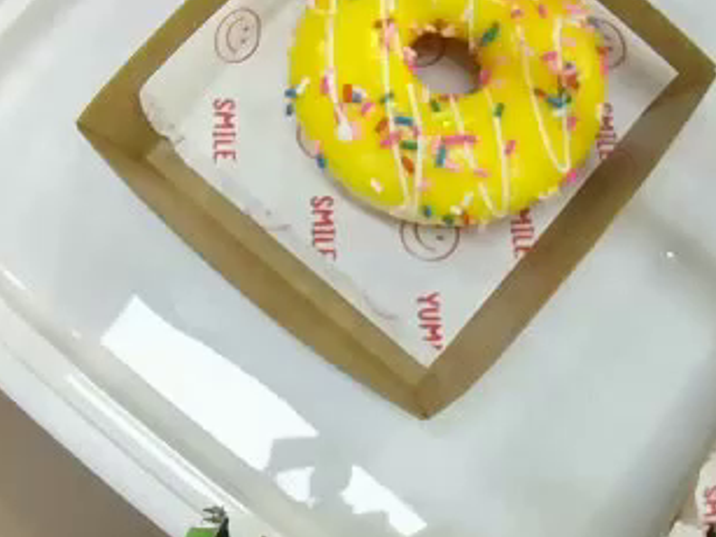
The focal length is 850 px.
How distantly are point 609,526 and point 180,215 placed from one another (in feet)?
0.517

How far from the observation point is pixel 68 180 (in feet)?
0.848

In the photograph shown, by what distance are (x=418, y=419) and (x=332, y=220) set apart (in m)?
0.065

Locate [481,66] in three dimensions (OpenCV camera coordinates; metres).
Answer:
(0.036, -0.060, 0.246)

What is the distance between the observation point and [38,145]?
0.855 feet

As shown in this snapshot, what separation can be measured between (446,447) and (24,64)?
183 millimetres

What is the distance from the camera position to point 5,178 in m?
0.257

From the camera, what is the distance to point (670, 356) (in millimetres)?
251

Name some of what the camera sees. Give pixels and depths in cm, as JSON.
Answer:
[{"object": "yellow sprinkled donut", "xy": [446, 78], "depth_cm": 25.5}]

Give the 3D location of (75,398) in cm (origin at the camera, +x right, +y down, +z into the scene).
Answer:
(-7.9, 3.5, 22.6)

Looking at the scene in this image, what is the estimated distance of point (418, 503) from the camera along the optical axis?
24.0 cm

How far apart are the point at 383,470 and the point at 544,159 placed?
10.0 centimetres

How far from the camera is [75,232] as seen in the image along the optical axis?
0.255 meters

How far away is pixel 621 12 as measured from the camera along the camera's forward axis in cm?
25.1

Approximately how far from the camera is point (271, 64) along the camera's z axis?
0.866ft
